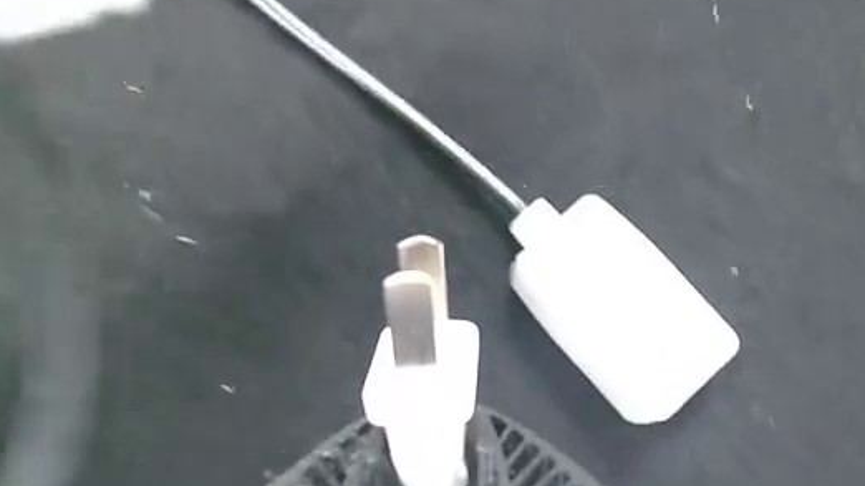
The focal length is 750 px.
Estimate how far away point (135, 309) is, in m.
0.17
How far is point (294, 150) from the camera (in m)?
0.18
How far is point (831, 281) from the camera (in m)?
0.20
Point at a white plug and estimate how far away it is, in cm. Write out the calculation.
Position in the image: (421, 383)
Endpoints: (363, 404), (474, 408)
Span in the image = √((474 - 363)² + (408 - 404)²) = 111 px
Actual span ≈ 1.7 cm
Depth = focal length × actual span / span in the image = 750 × 1.7 / 111 = 11.5 cm
